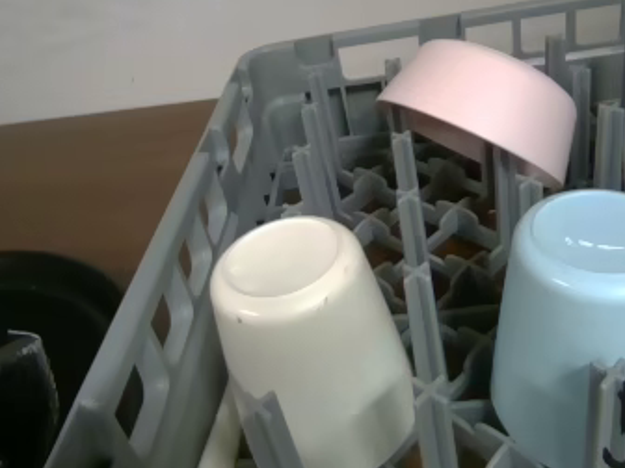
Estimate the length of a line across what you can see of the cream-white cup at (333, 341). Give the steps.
Actual size ≈ 6.1 cm
Edge pixels: (237, 382), (391, 317)
Apparent size = √((391 - 237)² + (382 - 317)²) = 167 px
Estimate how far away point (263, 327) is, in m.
0.201
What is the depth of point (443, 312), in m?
0.303
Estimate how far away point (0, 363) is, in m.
0.082
